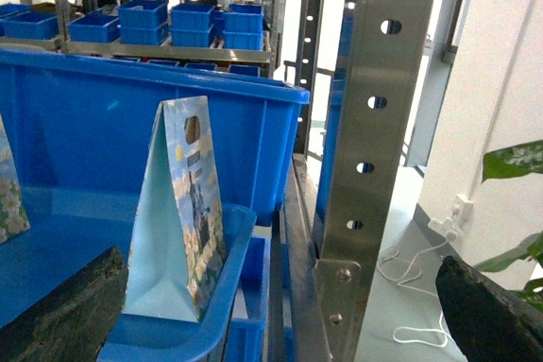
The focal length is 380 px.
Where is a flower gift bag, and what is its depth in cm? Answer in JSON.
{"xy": [178, 249], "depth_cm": 26.1}
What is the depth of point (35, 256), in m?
0.348
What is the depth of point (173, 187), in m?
0.240
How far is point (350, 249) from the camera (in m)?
0.314
